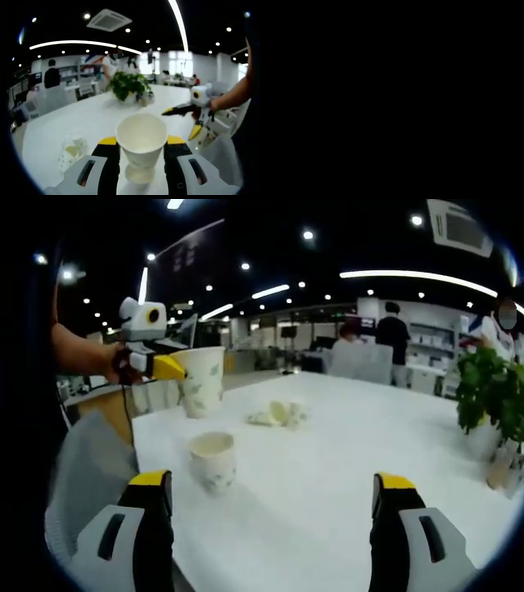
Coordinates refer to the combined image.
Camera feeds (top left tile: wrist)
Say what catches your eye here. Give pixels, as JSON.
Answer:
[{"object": "upright paper cup", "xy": [141, 139]}]

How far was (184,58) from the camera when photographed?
4.347 meters

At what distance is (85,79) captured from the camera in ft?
8.043

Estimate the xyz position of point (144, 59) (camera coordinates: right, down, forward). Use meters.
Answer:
(0.398, -2.761, 5.555)

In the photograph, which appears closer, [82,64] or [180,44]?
[180,44]

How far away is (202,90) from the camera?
233 mm

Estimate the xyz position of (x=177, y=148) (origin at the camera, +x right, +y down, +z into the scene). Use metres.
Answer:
(0.038, 0.048, 0.069)

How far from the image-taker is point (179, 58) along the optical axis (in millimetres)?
4526

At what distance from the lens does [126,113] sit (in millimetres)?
643

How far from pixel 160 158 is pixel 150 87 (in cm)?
61.3

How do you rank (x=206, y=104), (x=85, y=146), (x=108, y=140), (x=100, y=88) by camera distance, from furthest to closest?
(x=100, y=88)
(x=85, y=146)
(x=206, y=104)
(x=108, y=140)

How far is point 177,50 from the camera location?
14.523 ft

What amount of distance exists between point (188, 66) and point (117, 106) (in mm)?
5192

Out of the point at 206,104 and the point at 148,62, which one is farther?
the point at 148,62

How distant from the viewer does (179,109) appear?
1.022 ft

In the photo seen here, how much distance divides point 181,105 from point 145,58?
5925mm

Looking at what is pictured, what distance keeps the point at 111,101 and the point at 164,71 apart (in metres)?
3.141

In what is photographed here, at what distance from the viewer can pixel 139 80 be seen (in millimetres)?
709
